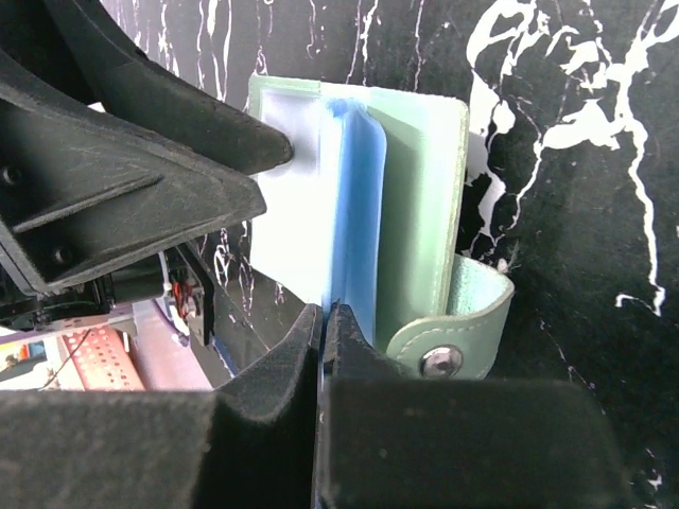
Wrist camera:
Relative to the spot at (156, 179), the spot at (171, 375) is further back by 42.8 centimeters.
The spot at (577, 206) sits 11.6 centimeters from the camera.
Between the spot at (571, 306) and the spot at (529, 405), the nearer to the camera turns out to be the spot at (529, 405).
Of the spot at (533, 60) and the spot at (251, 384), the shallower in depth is the spot at (251, 384).
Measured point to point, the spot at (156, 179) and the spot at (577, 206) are 12.8 centimeters apart.
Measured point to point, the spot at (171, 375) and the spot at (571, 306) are 55.2 centimeters apart.
